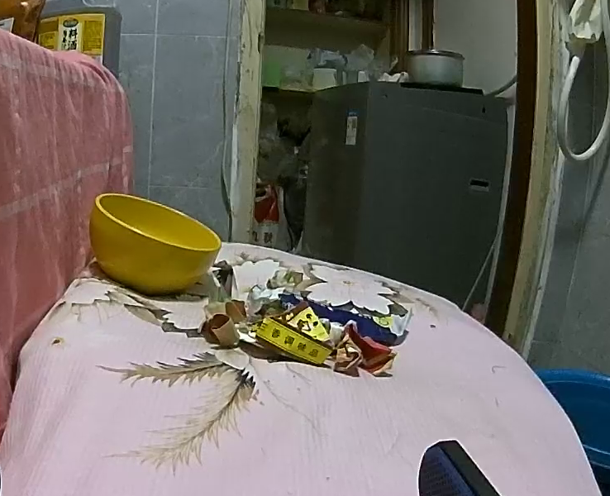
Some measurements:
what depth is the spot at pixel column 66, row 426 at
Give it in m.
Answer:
Somewhere near 0.264 metres.
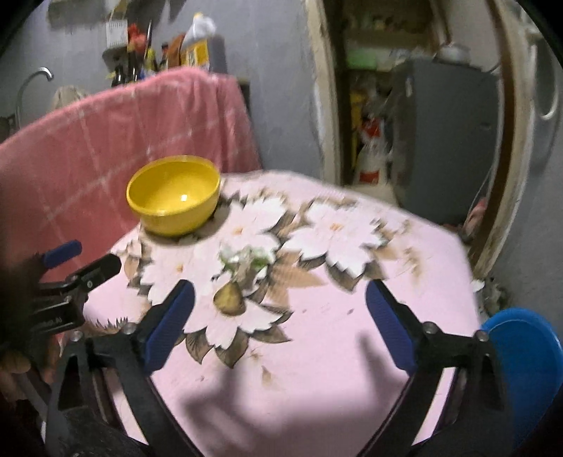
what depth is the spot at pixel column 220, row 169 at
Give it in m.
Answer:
Somewhere near 0.504 metres.
